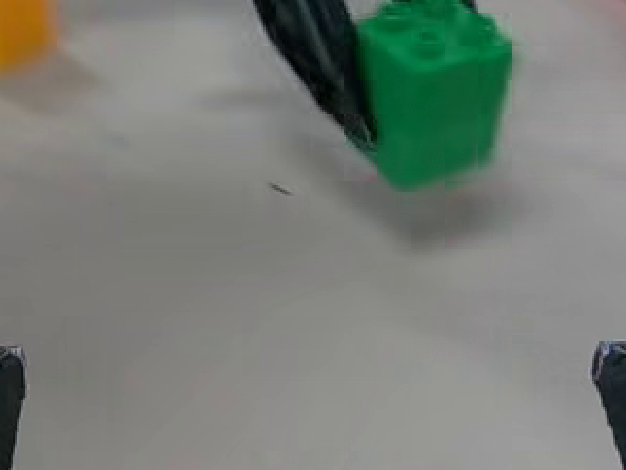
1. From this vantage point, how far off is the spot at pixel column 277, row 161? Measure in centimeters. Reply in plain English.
Relative to the camera, the spot at pixel column 277, row 161 sits at a depth of 28.3 cm.
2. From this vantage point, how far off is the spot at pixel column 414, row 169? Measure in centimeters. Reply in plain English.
Relative to the camera, the spot at pixel column 414, row 169 sits at a depth of 26.0 cm.
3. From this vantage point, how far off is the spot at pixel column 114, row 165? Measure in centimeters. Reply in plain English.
Relative to the camera, the spot at pixel column 114, row 165 sits at a depth of 27.3 cm.
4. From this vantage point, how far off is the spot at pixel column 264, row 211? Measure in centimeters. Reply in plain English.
Relative to the camera, the spot at pixel column 264, row 211 sits at a depth of 26.3 cm.
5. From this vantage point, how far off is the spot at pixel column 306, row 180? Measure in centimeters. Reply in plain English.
Relative to the camera, the spot at pixel column 306, row 180 sits at a depth of 27.7 cm.
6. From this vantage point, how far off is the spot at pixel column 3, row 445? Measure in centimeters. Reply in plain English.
Relative to the camera, the spot at pixel column 3, row 445 sits at a depth of 9.0 cm.
